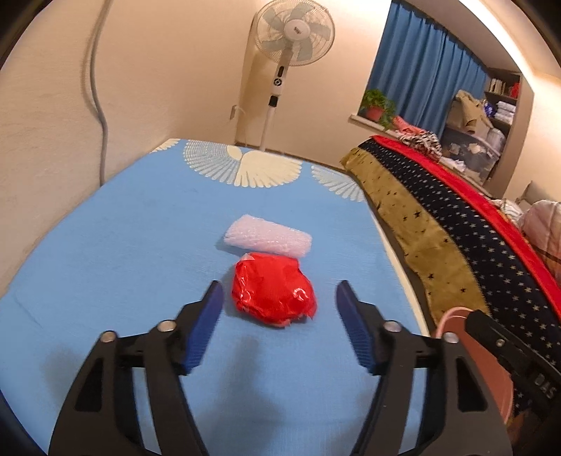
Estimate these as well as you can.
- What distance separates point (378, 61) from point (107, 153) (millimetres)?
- Straight line: 2325 mm.
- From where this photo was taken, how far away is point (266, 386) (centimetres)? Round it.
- Its depth is about 13 cm.
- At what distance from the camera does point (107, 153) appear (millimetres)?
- 246 mm.
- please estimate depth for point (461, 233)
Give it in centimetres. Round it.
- Maybe 36 cm.
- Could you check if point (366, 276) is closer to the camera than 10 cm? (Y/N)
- N.
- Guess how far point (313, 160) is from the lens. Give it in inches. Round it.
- It's about 59 in away.
